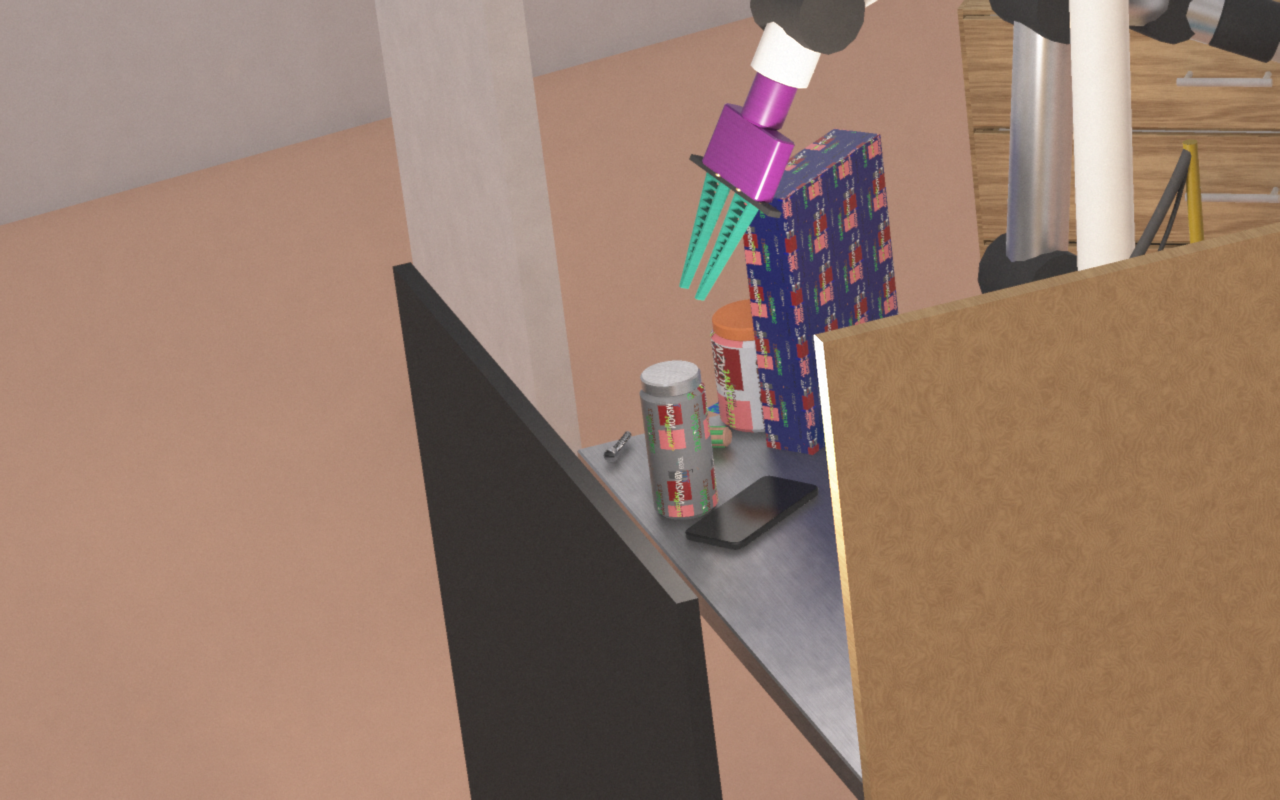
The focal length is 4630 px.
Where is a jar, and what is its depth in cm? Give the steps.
Pixel: (678, 440)
Edges: (668, 361), (688, 518)
Span in the image = sqrt((688 - 668)^2 + (518 - 361)^2) = 158 px
Actual span: about 16.2 cm
Distance from the camera = focal length * actual span / span in the image = 4630 * 16.2 / 158 = 474.7 cm
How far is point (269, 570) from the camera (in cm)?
659.0
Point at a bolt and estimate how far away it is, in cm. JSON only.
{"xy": [614, 450], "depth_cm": 486.3}
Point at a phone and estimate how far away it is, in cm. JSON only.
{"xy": [751, 512], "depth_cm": 469.8}
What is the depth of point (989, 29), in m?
6.006
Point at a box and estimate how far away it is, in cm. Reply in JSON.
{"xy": [816, 274], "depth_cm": 478.1}
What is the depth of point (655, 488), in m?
4.717
